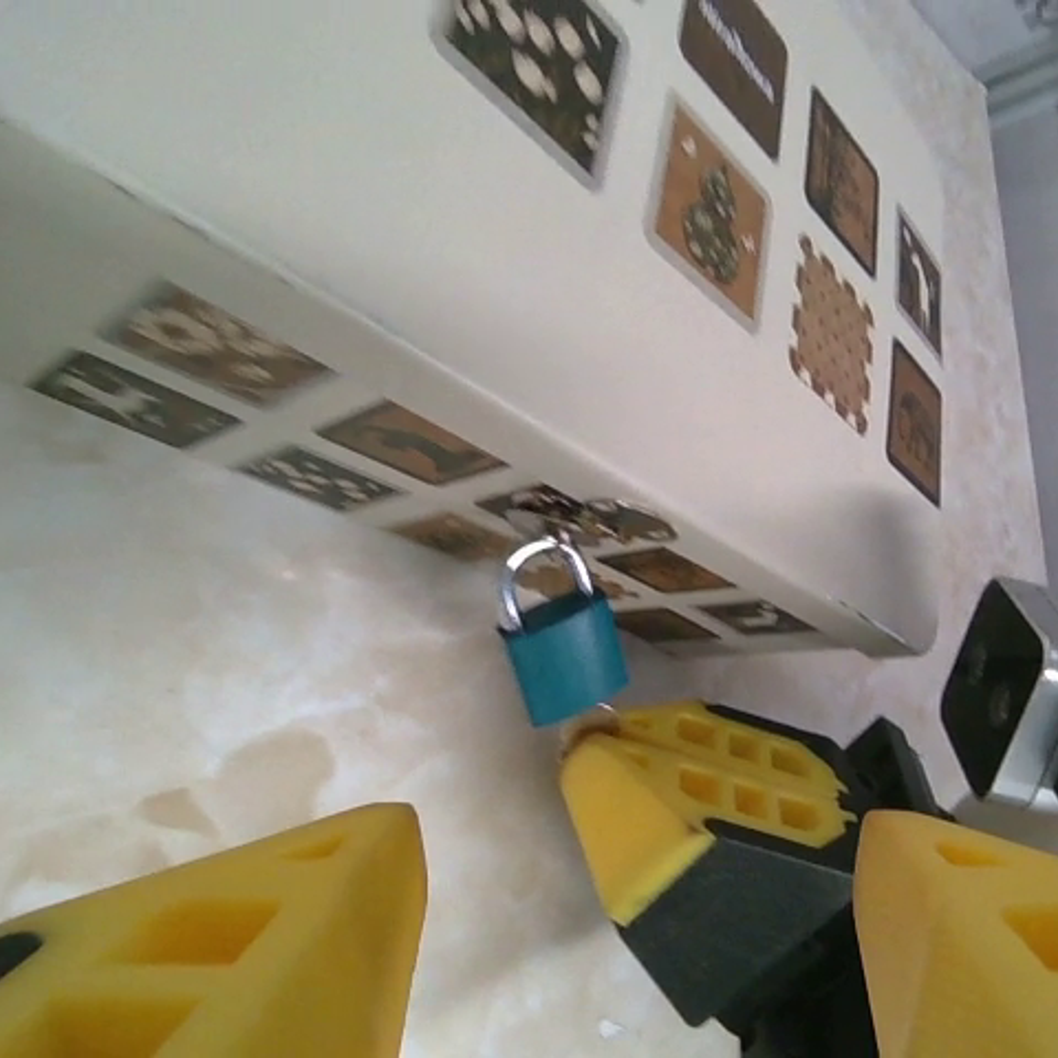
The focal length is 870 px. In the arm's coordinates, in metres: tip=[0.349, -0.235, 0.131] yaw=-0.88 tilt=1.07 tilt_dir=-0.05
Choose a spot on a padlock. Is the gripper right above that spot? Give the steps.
Padlock: at (563, 644)
Spot straight below the gripper: (165, 805)
Gap right in the image ≈ 0.054 m
Gap up in the image ≈ 0.033 m
Image right, in the arm's axes = (cos(yaw), sin(yaw)) = (cos(-0.88), sin(-0.88)) = (0.637, -0.771)
Image up, in the arm's axes = (-sin(yaw), cos(yaw)) = (0.771, 0.637)
Move = gap right × image right + gap up × image up = 0.054 × (0.637, -0.771) + 0.033 × (0.771, 0.637) = (0.060, -0.021) m
New position = tip + move = (0.349, -0.235) + (0.060, -0.021) = (0.409, -0.256) m
Distance to move = √(0.060² + (-0.021)²) = 0.064 m
Lined up (within 0.02 m)? 0.064 ≥ 0.02, so no
